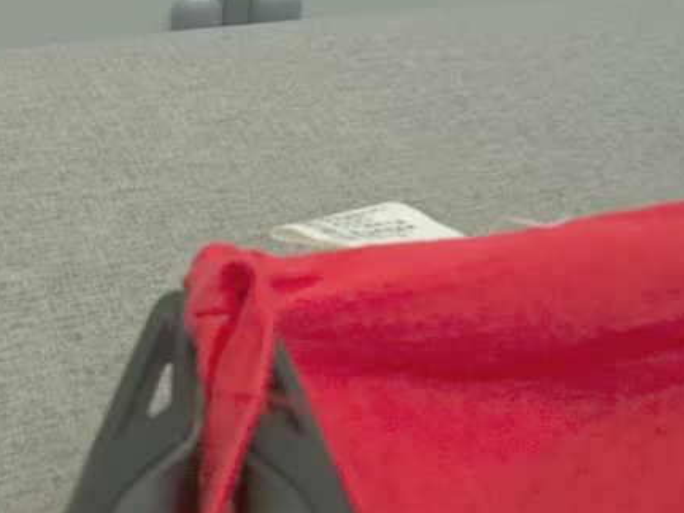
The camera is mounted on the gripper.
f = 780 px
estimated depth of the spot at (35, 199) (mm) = 197
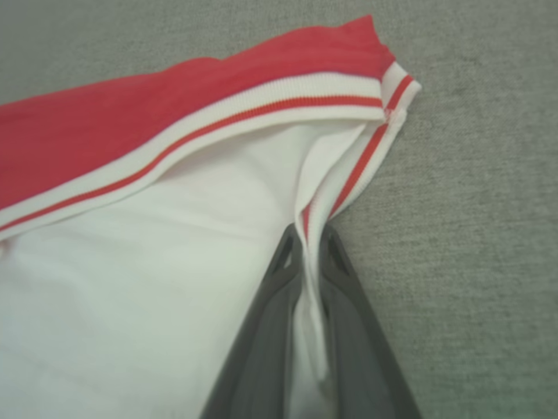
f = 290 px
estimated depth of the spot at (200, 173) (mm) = 108
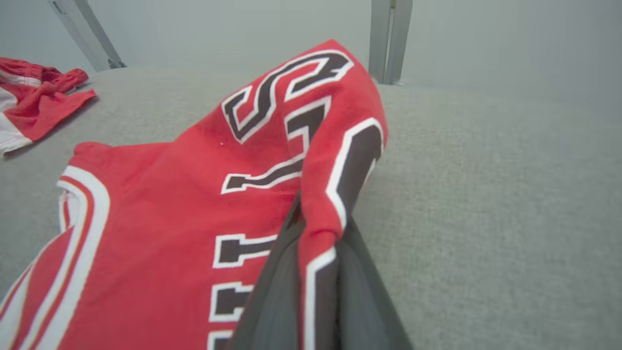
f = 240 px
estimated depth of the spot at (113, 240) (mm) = 139
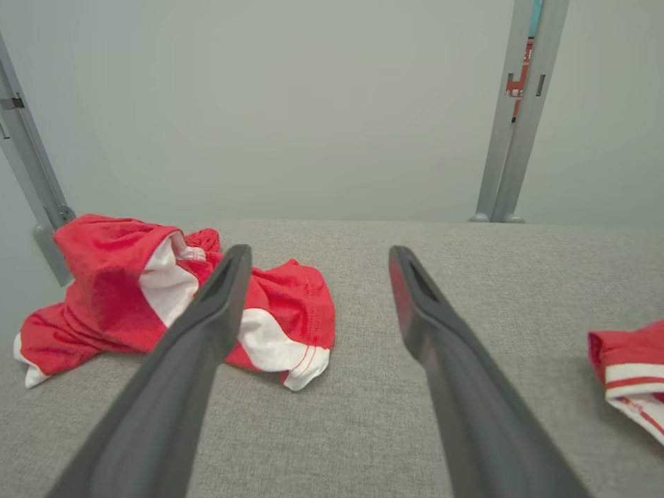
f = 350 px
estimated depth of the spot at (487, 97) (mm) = 600
